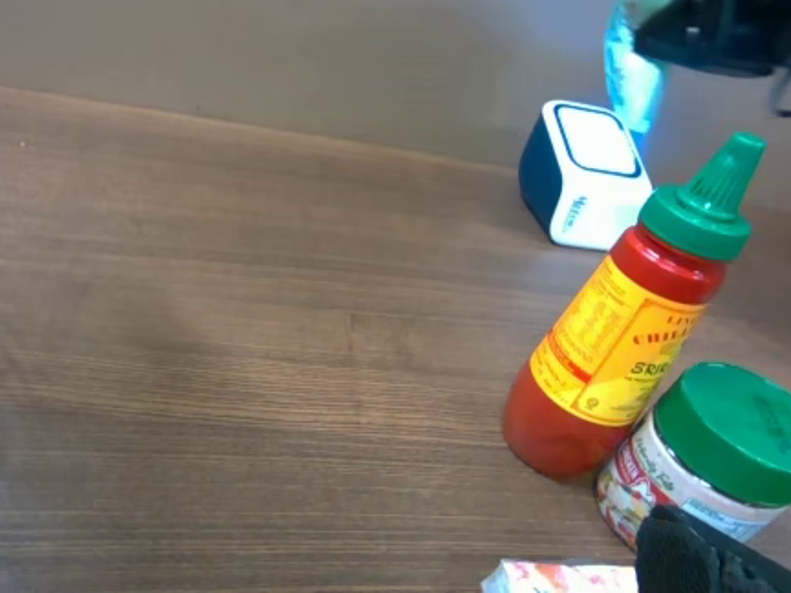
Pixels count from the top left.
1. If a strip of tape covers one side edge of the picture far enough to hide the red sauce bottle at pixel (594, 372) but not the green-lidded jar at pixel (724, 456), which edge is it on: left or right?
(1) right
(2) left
(2) left
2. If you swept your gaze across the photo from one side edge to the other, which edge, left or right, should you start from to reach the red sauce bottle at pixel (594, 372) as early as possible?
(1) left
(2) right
(2) right
